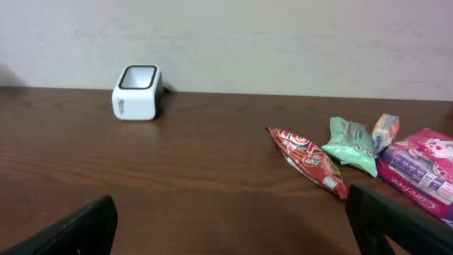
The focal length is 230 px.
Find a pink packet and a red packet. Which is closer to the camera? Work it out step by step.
Pink packet: pixel (425, 173), depth: about 28.9 cm
Red packet: pixel (307, 162), depth: about 34.2 cm
Comparison: 28.9 < 34.2
Answer: pink packet
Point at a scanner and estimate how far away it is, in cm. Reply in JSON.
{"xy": [136, 92], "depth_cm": 46.3}
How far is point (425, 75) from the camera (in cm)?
55.1
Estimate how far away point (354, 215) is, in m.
0.087
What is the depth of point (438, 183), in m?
0.279
